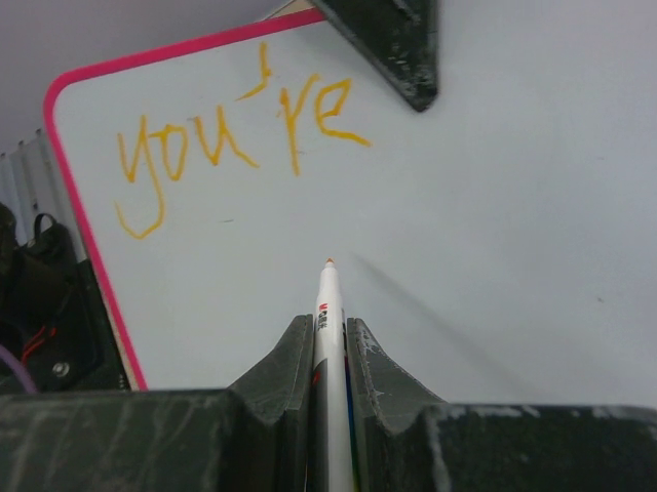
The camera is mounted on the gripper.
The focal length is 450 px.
farther from lens, the spot at (138, 363) or the spot at (478, 50): The spot at (138, 363)
farther from lens, the spot at (228, 28) or the spot at (23, 381): The spot at (228, 28)
depth at the spot at (597, 64): 18 cm
the spot at (414, 103) z distance from camera: 19 cm
measured distance the spot at (228, 28) to the spot at (478, 50): 56 cm
distance camera to the spot at (489, 149): 19 cm
